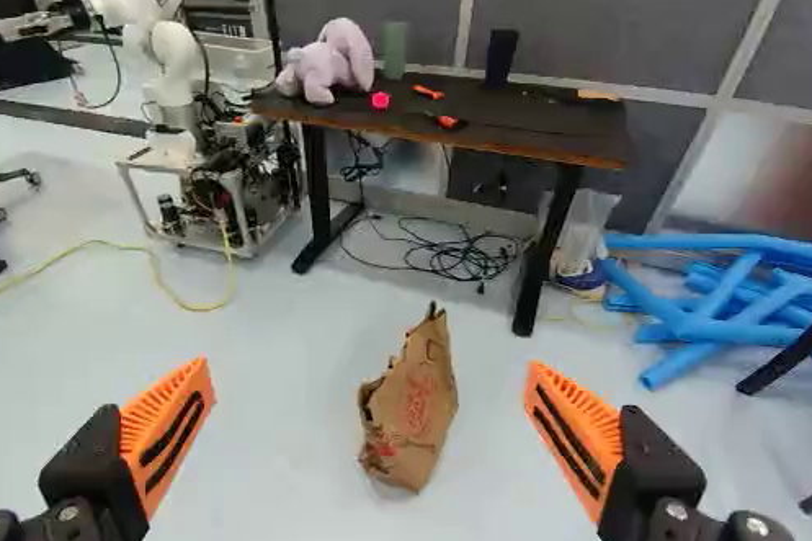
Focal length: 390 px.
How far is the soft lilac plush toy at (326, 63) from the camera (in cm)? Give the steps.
Actual size ≈ 28.6 cm
Endpoints: (277, 81), (369, 48)
Size in pixels = √((369 − 277)² + (81 − 48)²) = 98 px
Distance = focal length × actual size / size in pixels = 390 × 28.6 / 98 = 113.8 cm
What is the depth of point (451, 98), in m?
1.220
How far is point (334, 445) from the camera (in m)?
1.027
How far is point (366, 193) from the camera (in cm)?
189.6
